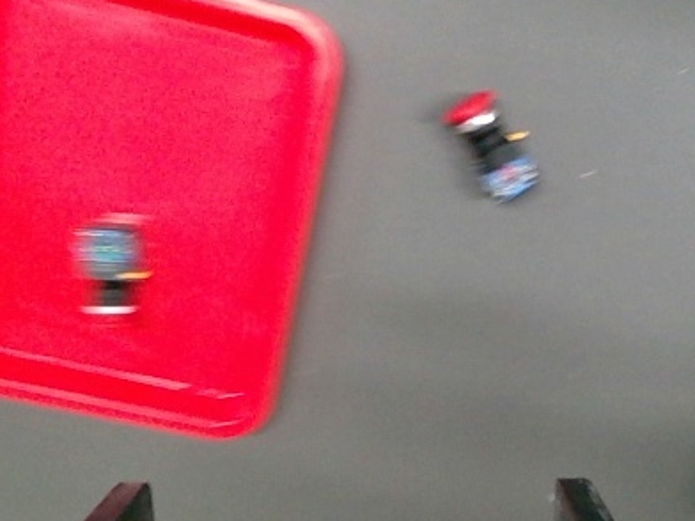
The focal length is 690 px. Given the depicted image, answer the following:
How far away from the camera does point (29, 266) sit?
55.7cm

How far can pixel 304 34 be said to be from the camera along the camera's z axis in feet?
1.605

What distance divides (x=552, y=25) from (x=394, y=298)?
240 mm

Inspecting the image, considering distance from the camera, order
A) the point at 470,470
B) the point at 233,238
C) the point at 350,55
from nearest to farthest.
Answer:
1. the point at 350,55
2. the point at 233,238
3. the point at 470,470

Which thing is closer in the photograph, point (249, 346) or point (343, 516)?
point (249, 346)

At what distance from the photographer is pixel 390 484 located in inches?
23.30

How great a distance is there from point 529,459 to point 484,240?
7.84 inches

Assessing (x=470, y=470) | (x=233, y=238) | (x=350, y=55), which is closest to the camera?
(x=350, y=55)

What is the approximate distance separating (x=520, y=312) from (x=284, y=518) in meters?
0.273

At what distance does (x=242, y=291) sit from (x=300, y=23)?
0.684 feet

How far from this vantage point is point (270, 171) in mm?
530

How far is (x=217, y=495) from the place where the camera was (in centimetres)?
60.0

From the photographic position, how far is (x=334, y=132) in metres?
0.522

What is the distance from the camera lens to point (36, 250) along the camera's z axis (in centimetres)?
55.4

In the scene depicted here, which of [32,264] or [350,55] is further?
[32,264]

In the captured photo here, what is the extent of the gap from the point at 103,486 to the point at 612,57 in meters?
0.543

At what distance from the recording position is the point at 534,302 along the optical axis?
21.56 inches

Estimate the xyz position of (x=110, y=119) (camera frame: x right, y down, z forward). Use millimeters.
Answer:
(-175, -105, 526)

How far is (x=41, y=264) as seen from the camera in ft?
1.826

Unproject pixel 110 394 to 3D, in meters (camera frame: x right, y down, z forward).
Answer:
(-0.189, 0.108, 0.566)

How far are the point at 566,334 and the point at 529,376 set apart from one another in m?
0.047

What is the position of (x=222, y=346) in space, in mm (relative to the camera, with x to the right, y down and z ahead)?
(-100, 70, 566)
